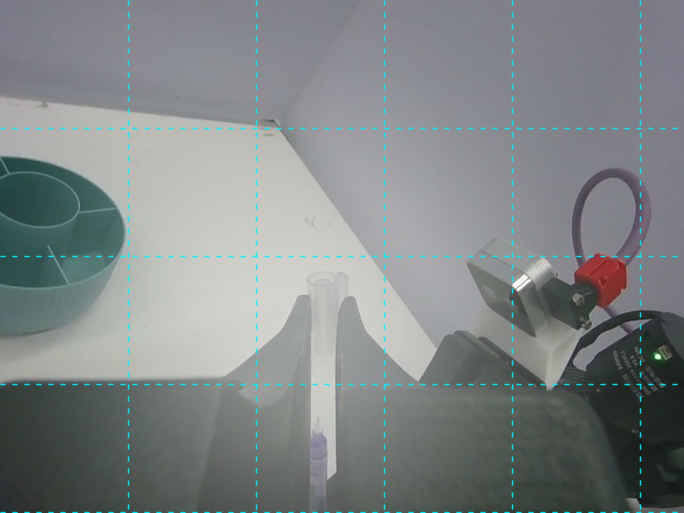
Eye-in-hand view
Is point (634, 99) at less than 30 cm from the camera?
No.
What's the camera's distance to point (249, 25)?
70.5 cm.
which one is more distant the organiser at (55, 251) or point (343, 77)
Point (343, 77) sits farther back.
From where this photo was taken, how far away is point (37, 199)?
36.5 cm, roughly.
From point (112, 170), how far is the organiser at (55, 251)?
About 24.1 cm.
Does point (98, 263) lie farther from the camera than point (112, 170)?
No.
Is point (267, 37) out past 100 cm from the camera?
No.
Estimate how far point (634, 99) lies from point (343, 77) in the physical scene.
Estimated: 51.9 cm.
